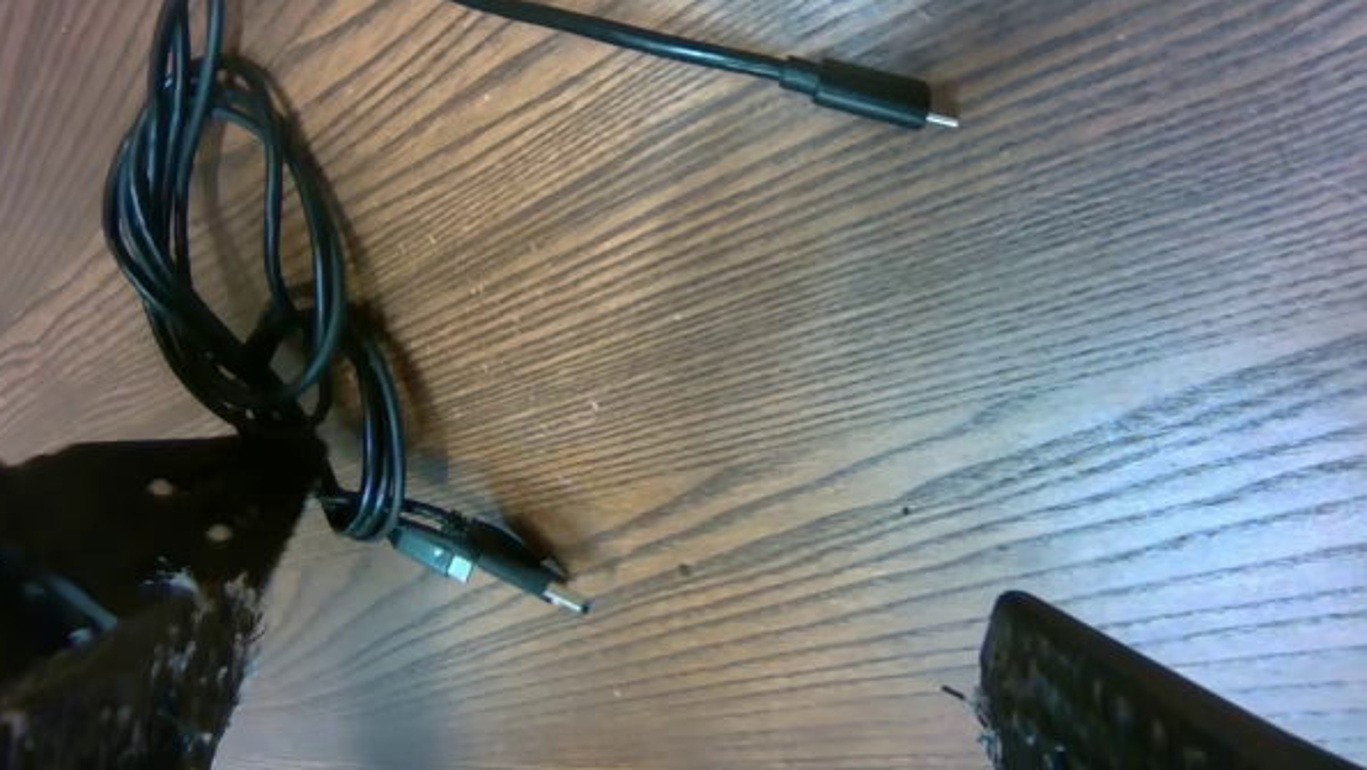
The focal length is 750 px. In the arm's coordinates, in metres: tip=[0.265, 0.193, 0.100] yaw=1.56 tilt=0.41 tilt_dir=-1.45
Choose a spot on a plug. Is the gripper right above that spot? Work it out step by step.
Plug: pixel (869, 93)
Where the gripper would land: (803, 305)
Gap right in the image ~ 0.009 m
Gap up in the image ~ 0.052 m
Image right, in the arm's axes = (cos(yaw), sin(yaw)) = (cos(1.56), sin(1.56)) = (0.011, 1.000)
Image up, in the arm's axes = (-sin(yaw), cos(yaw)) = (-1.000, 0.011)
Move = gap right * image right + gap up * image up = 0.009 * (0.011, 1.000) + 0.052 * (-1.000, 0.011) = (-0.052, 0.010) m
Target = tip + move = (0.265, 0.193) + (-0.052, 0.010) = (0.213, 0.203) m
Length of the move = sqrt((-0.052)**2 + 0.010**2) = 0.053 m
Lined up (within 0.02 m)? 0.053 >= 0.02, so no
